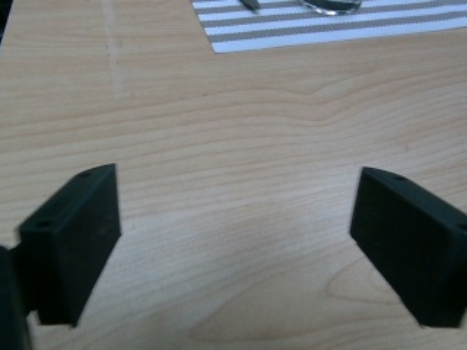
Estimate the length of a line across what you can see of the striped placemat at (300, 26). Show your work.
True size ≈ 22.0 cm
Edges: (203, 26), (461, 26)
Size in the image = 461 - 203 = 258 px
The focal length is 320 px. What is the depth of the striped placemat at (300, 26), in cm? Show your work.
Distance = focal length × true size / size in the image = 320 × 22.0 / 258 = 27.3 cm
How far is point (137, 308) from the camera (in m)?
0.124
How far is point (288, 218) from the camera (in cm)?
15.0
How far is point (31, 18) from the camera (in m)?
0.257
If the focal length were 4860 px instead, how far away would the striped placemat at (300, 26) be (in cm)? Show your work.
Distance = focal length × true size / size in the image = 4860 × 22.0 / 258 = 414.4 cm
